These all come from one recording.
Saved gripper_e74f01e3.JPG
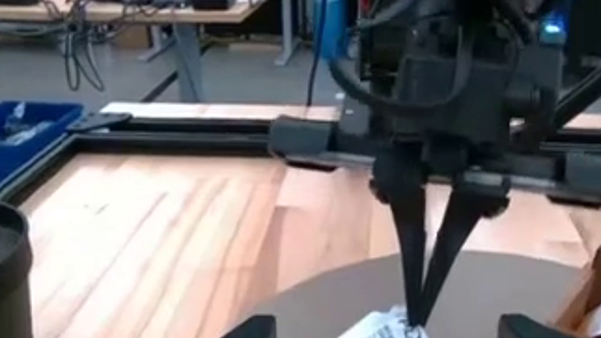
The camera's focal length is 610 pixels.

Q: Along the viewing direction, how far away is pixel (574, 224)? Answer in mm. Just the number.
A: 539
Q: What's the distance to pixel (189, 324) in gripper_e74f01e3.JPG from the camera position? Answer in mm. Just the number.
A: 421
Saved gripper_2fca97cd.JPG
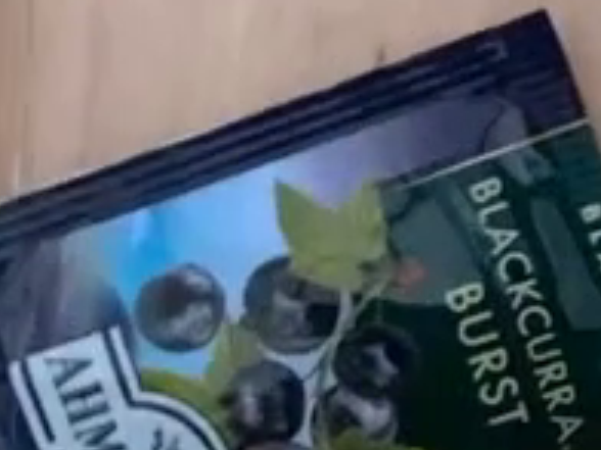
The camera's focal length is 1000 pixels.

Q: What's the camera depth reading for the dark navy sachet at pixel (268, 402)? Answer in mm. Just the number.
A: 103
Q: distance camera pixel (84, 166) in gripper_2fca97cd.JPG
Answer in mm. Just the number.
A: 113
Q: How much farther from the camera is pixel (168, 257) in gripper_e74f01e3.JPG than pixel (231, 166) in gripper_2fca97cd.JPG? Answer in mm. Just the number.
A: 403
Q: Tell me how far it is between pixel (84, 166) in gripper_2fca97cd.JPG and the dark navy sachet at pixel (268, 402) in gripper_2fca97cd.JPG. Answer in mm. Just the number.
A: 32
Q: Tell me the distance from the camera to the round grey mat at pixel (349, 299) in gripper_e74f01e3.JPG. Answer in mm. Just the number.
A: 438
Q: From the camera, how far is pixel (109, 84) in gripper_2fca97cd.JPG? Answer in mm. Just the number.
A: 111
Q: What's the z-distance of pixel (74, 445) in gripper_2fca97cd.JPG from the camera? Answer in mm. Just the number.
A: 108
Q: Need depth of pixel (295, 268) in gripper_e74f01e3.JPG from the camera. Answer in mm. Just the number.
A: 485
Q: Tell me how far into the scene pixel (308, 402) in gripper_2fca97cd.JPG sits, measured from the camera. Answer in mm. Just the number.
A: 102
